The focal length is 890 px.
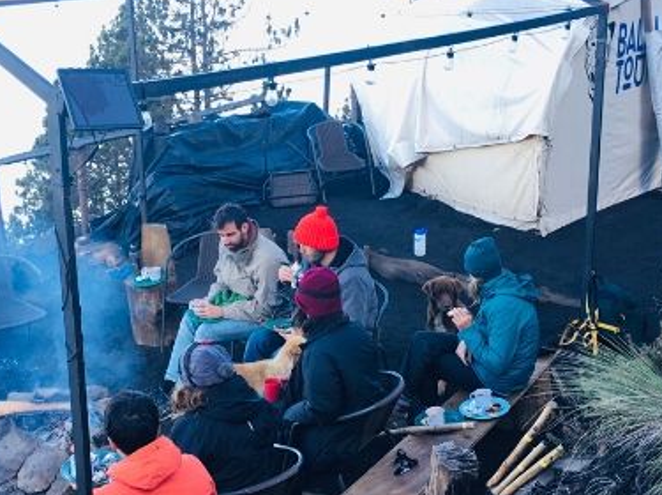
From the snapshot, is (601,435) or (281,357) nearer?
(601,435)

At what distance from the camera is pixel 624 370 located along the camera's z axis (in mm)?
4352

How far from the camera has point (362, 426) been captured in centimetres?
459

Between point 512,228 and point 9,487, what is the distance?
6287mm

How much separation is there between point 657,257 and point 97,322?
5387 millimetres

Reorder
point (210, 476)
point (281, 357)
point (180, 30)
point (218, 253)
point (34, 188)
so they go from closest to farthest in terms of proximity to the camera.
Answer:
1. point (210, 476)
2. point (281, 357)
3. point (218, 253)
4. point (180, 30)
5. point (34, 188)

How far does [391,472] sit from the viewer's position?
14.4ft

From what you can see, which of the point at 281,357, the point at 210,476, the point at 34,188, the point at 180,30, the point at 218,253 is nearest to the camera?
the point at 210,476

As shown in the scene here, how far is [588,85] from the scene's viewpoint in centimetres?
983

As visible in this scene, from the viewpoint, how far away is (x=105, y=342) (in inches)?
299

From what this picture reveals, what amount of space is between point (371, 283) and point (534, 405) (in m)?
1.31

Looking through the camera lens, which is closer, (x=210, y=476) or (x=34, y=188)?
(x=210, y=476)

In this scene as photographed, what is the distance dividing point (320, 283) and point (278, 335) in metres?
1.69

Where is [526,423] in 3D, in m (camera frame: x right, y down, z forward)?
(1.10, 0.99, 5.15)

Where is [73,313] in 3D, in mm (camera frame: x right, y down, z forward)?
(-851, 218, 2919)

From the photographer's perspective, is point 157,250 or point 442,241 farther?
point 442,241

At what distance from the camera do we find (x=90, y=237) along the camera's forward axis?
982 centimetres

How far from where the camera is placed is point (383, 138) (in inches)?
455

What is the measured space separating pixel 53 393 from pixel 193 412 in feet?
8.84

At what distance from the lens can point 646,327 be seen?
6.39 meters

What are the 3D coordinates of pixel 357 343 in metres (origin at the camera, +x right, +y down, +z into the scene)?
(0.13, 0.49, 4.56)

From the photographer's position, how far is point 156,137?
9908mm

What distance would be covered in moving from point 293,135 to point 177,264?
2758 mm
